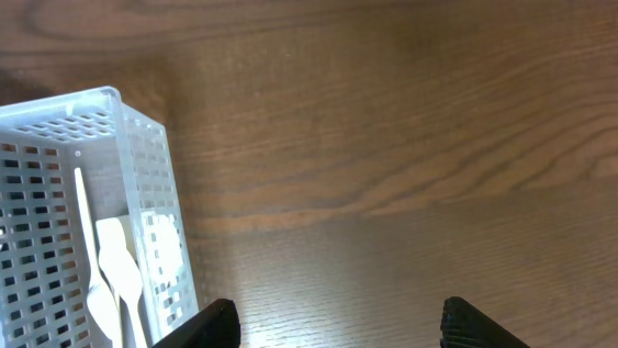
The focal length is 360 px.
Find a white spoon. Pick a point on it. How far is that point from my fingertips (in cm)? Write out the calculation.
Where the fingertips would meet: pixel (333, 326), depth ≈ 9.5 cm
White spoon: pixel (119, 265), depth ≈ 33.4 cm
Ahead = object depth - fingertip depth = 33.4 - 9.5 = 23.9 cm
Right of the fingertips ≈ -20.2 cm
Down from the fingertips ≈ 3.0 cm
Total distance = √(ahead² + right² + down²) = √(23.9² + (-20.2)² + 3.0²) = 31.4 cm
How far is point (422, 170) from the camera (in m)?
0.344
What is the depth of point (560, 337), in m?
0.342
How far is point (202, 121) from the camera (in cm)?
34.8
